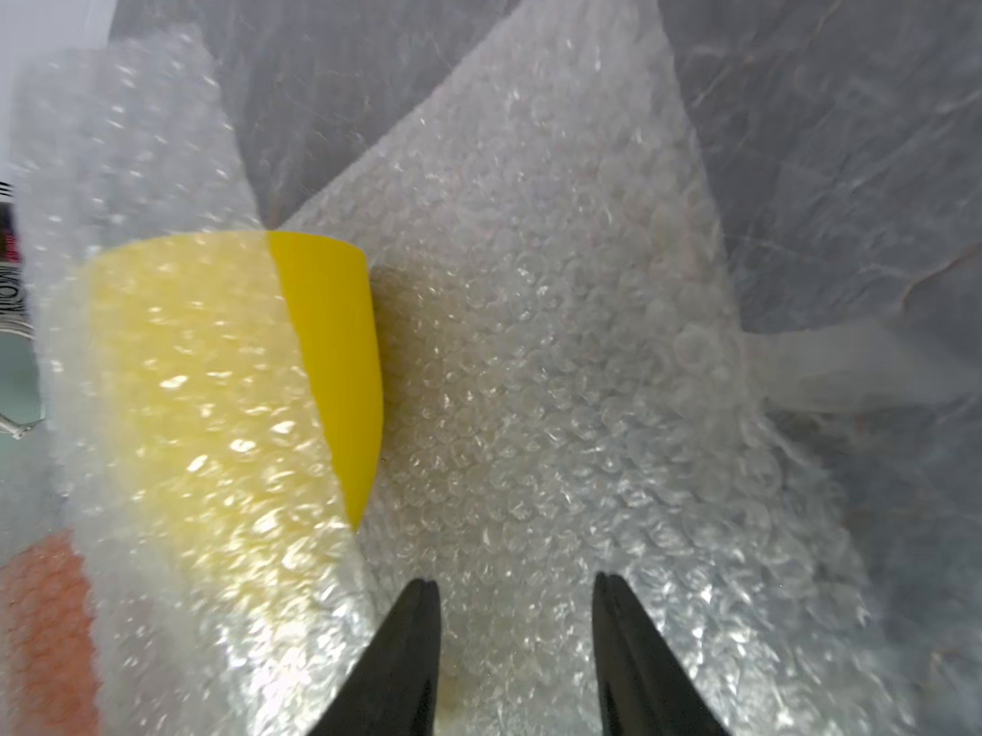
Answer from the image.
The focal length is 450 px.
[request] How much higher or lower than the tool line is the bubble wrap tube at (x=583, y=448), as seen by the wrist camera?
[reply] Up: 0.1 cm
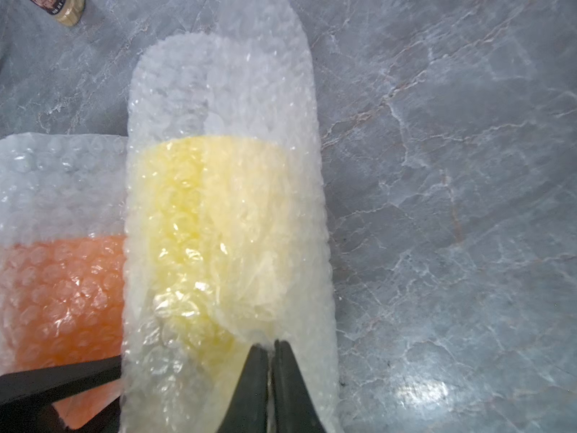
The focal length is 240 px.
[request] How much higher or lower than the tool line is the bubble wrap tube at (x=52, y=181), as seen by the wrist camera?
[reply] Up: 4.3 cm
